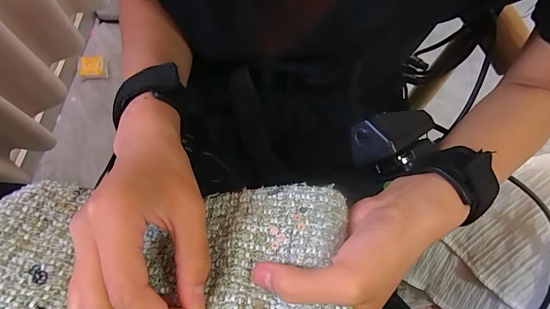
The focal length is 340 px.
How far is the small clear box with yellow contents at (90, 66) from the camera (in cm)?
108.4
